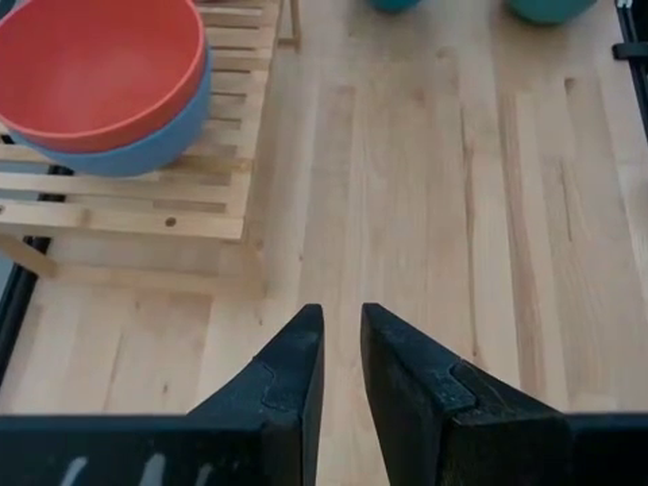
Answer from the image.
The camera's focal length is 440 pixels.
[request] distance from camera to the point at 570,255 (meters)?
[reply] I'd say 0.503 meters.
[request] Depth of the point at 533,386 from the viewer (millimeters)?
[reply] 447 millimeters from the camera.
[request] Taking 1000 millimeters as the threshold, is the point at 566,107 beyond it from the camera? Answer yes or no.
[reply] no
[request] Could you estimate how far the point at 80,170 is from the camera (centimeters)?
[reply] 29.1 centimeters.
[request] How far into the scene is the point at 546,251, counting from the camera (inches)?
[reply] Close to 19.9 inches.
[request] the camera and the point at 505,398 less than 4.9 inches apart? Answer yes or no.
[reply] yes
